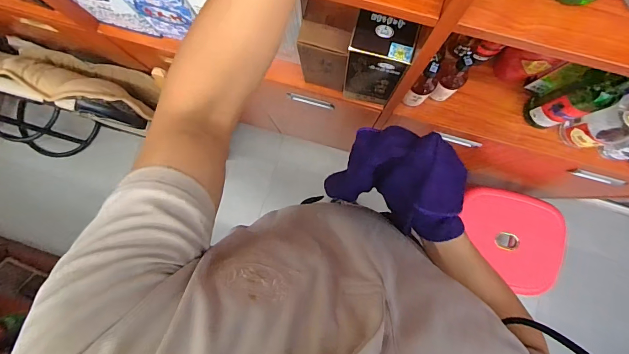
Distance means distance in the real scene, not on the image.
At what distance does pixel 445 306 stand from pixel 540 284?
1.004 m

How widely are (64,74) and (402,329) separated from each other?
0.903 m

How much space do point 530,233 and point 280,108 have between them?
960 mm

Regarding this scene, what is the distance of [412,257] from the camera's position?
381 mm

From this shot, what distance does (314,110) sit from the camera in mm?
1398

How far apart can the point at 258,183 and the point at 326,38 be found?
1045 mm

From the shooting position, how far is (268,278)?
0.878 feet

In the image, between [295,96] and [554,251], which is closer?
[295,96]

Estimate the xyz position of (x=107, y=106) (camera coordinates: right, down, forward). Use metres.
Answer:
(-0.490, -0.166, 0.857)

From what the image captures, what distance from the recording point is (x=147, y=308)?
0.209 meters

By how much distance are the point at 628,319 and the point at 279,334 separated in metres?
2.150

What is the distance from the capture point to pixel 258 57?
34.0 centimetres

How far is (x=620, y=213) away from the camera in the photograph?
1630 millimetres

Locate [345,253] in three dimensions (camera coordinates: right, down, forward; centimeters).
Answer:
(3.0, 7.4, 35.2)

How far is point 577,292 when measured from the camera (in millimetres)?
1767

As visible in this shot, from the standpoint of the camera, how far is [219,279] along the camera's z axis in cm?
24.9

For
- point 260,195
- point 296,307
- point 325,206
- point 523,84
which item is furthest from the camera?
point 260,195

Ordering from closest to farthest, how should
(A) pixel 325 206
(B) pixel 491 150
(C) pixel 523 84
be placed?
(A) pixel 325 206 → (C) pixel 523 84 → (B) pixel 491 150

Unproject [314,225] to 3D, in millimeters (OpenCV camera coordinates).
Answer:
(0, 57, 427)

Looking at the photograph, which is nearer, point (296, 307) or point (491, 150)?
point (296, 307)

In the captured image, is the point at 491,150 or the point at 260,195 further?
the point at 260,195

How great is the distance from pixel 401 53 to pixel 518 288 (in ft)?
3.132

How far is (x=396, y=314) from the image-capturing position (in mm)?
264
